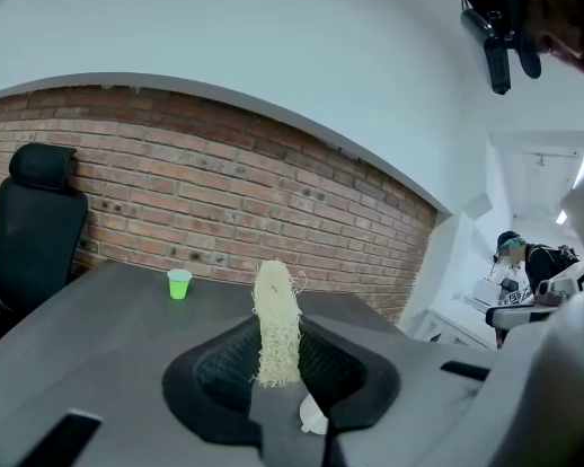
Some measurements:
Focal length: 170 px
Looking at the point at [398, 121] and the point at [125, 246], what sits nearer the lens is the point at [125, 246].
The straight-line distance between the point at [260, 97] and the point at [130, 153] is 53.1 centimeters.
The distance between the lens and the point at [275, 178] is 67.8 centimeters.
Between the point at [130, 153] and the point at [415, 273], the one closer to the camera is the point at [130, 153].
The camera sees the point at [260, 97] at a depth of 46.9 centimeters.
